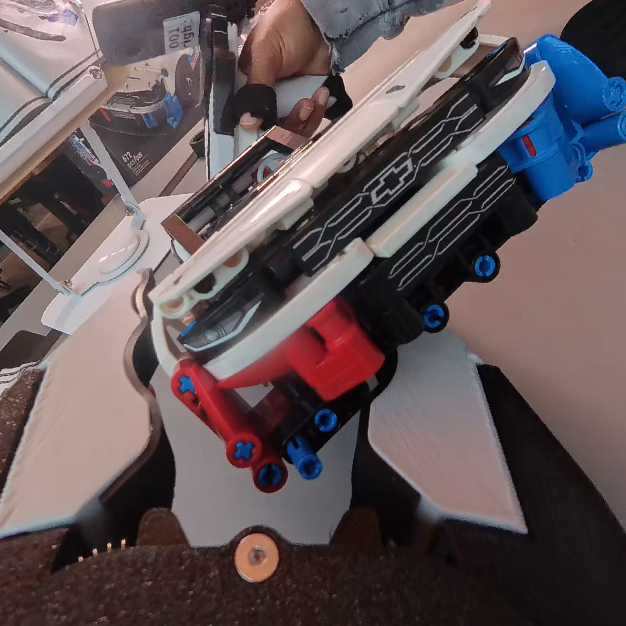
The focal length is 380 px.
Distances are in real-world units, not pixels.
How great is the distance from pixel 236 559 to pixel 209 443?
205mm

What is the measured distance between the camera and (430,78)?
8.4 centimetres

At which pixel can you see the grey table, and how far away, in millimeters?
(608, 348), 188 millimeters

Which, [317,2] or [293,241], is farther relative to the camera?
[317,2]

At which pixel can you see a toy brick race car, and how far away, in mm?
[355,220], 77 mm

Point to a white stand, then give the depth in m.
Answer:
[108, 264], 0.440 m

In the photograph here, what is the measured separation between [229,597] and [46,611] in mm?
22

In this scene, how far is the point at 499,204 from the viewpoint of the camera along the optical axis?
0.090m

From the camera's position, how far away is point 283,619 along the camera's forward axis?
0.151ft

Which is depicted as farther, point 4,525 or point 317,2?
point 317,2

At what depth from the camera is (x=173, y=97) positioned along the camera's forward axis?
0.623 m

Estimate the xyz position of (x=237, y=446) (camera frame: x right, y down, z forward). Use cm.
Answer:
(-1.7, 2.8, 8.0)

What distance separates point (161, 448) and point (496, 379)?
7.4cm

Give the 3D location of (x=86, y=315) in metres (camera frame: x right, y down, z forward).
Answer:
(-0.258, 0.003, 0.406)

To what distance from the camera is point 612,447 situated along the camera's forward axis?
166 mm

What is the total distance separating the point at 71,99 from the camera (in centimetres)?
33.1

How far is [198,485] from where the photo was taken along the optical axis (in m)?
0.225

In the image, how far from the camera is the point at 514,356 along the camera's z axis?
202 mm

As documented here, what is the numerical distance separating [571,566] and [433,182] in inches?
2.69
